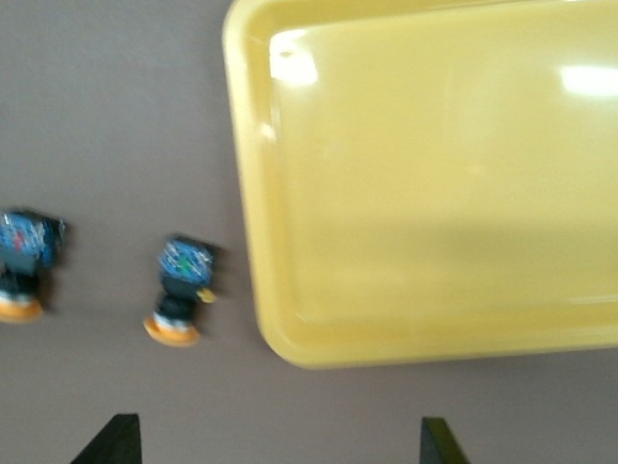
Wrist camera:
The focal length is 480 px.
- Point to the yellow tray, then give the depth in mm.
= column 244, row 142, 322 millimetres
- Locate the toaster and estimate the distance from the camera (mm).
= No toaster in this image
- How far is the point at column 353, row 300 from me, looking through this camera (mm)?
= 370
